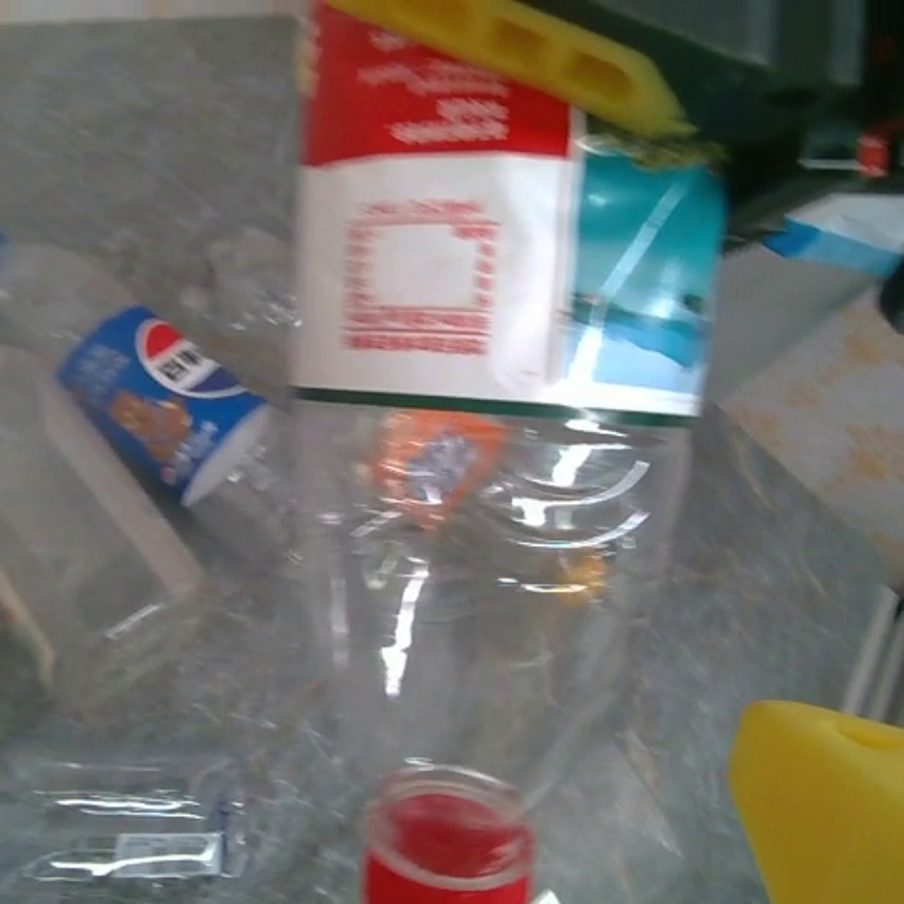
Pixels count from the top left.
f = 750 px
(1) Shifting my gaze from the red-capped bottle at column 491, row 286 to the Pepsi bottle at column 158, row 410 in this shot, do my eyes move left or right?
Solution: left
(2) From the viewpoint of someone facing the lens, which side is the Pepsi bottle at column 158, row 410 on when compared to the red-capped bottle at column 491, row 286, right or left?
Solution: right
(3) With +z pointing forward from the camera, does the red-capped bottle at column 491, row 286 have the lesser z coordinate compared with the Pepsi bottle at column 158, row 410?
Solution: yes
